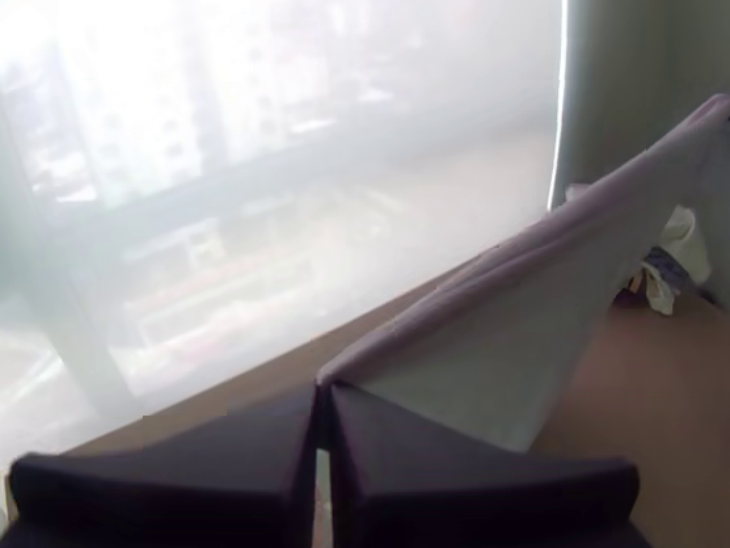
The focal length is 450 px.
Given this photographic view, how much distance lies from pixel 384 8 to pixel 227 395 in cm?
72.3

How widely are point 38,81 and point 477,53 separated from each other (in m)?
0.862

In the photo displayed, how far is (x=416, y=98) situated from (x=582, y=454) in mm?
718

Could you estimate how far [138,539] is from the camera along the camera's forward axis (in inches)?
1.44

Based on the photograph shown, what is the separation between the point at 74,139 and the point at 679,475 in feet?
3.285

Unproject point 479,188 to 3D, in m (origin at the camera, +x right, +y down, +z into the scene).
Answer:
(0.291, -0.216, 1.108)

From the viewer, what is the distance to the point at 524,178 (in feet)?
3.934

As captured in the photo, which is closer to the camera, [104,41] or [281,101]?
[104,41]

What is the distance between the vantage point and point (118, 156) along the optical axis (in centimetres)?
62.4

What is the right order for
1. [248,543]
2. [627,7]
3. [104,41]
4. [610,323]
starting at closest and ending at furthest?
[248,543], [104,41], [610,323], [627,7]

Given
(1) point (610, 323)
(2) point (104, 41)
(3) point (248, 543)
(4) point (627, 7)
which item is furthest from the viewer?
(4) point (627, 7)

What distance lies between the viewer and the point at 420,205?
3.363 feet

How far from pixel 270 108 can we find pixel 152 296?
1.328 feet

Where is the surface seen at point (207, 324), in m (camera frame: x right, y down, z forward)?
(-0.313, 0.101, 0.861)

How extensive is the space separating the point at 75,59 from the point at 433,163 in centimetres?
75.0

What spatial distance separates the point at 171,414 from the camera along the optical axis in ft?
1.944

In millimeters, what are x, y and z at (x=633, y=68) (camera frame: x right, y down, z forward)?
(718, -530, 946)

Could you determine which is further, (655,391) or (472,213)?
(472,213)

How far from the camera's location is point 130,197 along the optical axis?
0.666 metres

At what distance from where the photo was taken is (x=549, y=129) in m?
1.164

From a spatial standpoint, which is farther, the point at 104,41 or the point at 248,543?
the point at 104,41

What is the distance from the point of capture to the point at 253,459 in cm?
5.2

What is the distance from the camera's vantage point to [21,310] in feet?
2.052
